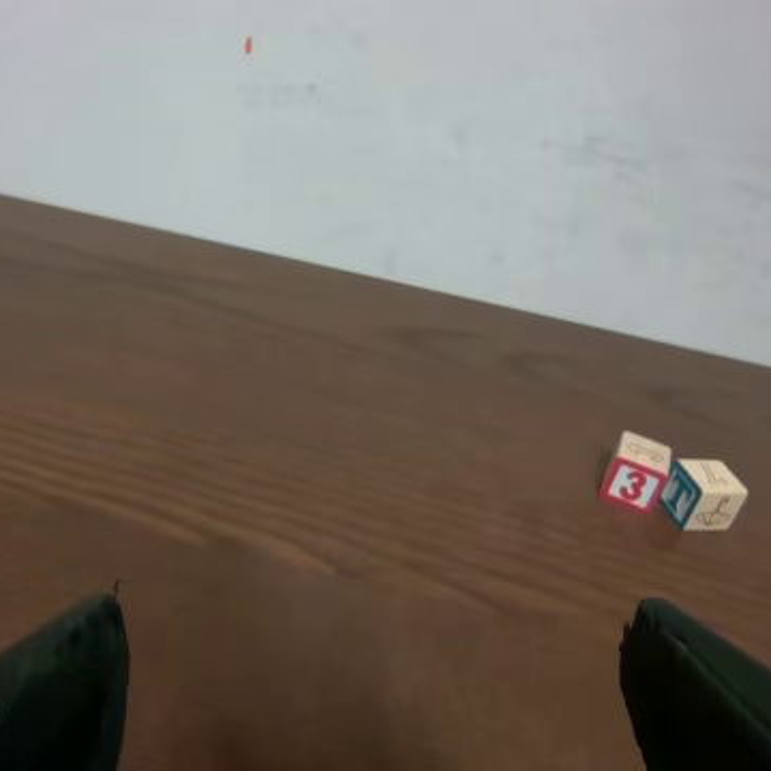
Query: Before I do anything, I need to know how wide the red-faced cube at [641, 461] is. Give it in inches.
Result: 1.2 inches
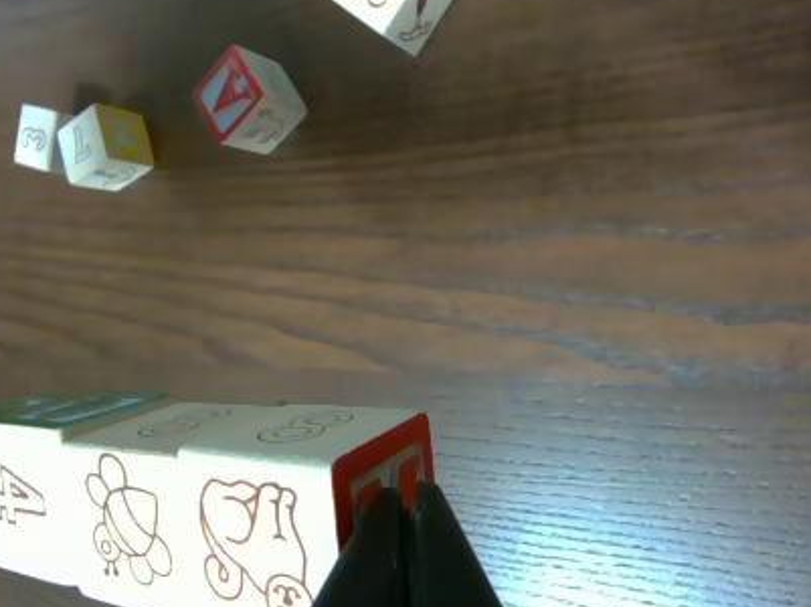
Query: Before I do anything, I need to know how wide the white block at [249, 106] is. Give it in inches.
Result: 1.6 inches
